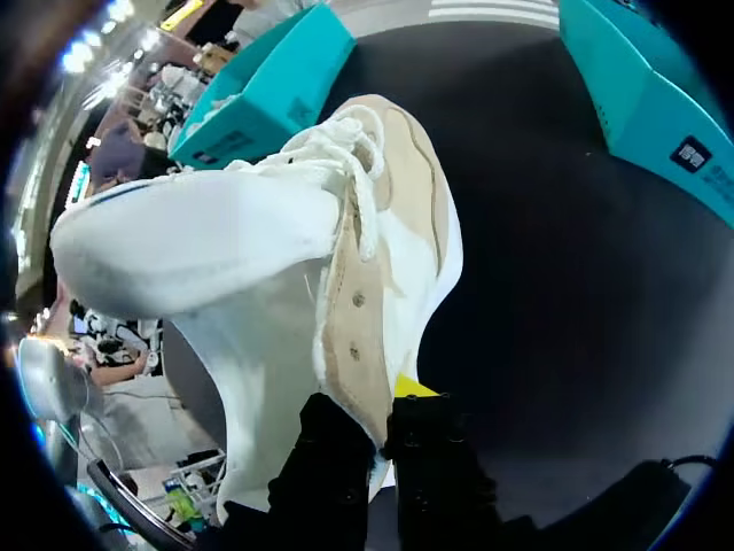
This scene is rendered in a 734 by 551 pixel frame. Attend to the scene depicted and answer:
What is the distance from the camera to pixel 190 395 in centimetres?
43.4

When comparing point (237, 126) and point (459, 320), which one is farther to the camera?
point (237, 126)

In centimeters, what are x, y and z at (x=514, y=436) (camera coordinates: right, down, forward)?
(13.0, 15.2, 17.6)

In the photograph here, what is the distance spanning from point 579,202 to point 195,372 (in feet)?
2.436

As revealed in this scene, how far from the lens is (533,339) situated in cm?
18.3

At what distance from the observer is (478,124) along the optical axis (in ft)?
0.705

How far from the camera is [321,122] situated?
0.308 metres

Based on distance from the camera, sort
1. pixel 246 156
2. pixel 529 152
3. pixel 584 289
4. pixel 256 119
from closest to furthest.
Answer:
pixel 584 289 < pixel 529 152 < pixel 256 119 < pixel 246 156

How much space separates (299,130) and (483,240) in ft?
0.971

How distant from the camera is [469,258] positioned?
0.700 feet

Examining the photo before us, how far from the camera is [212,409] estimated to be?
379 mm

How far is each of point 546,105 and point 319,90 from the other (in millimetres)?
336

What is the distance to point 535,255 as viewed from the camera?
18.8 cm

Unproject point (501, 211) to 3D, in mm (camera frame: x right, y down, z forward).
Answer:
(113, -67, 203)

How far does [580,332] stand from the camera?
6.42 inches

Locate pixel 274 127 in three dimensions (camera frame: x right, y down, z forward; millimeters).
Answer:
(-155, -220, 268)

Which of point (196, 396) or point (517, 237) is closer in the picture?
point (517, 237)

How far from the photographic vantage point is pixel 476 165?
215mm

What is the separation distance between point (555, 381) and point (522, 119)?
0.278 m

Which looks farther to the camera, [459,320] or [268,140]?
[268,140]

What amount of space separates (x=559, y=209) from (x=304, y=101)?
365 mm

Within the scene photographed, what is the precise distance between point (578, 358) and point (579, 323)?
3.4cm

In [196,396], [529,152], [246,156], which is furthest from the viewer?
[196,396]
